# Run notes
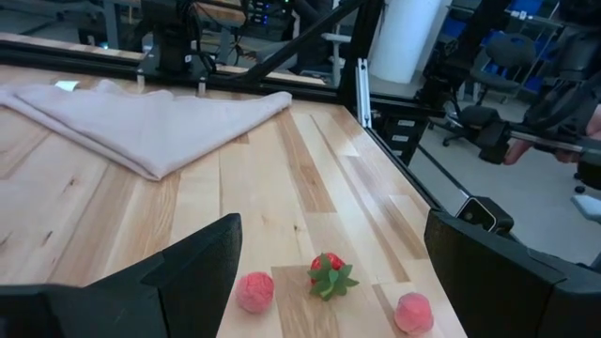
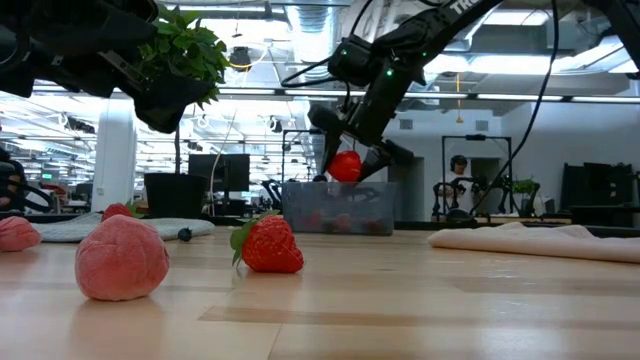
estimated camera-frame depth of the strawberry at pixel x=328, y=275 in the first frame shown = 24.5 cm
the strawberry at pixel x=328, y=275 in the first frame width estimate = 3.7 cm
